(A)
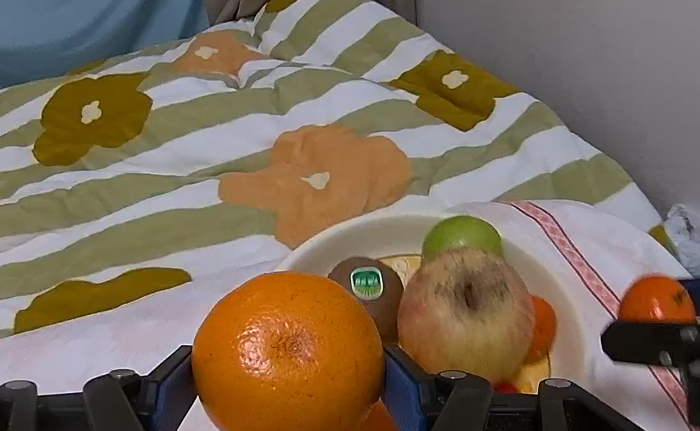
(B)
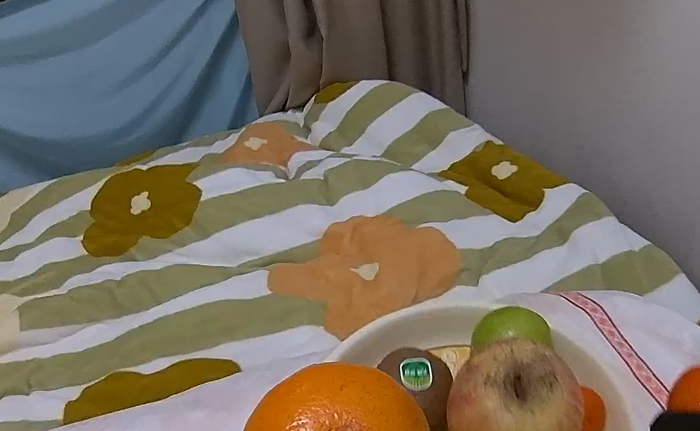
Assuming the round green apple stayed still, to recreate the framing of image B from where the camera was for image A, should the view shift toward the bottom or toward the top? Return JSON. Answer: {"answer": "toward the top"}
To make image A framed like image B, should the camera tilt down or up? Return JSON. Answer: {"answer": "up"}
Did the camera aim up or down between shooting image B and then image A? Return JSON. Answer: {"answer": "down"}
